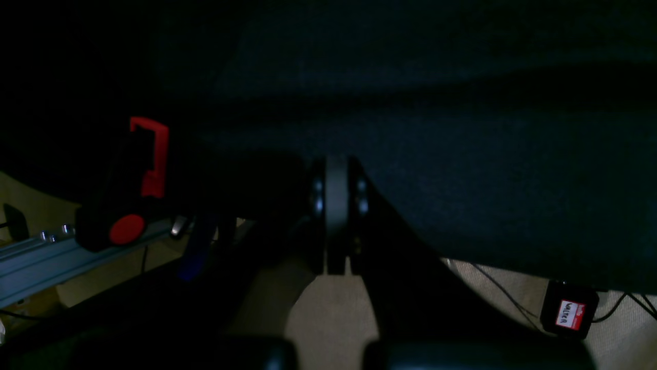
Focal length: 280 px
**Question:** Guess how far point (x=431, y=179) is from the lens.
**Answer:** 125mm

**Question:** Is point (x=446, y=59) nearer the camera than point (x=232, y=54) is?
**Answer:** yes

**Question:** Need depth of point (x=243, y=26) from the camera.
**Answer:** 150mm

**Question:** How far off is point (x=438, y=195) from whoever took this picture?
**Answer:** 125mm

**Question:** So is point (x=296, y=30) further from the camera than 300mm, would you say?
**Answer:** no

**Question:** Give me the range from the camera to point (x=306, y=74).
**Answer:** 141mm

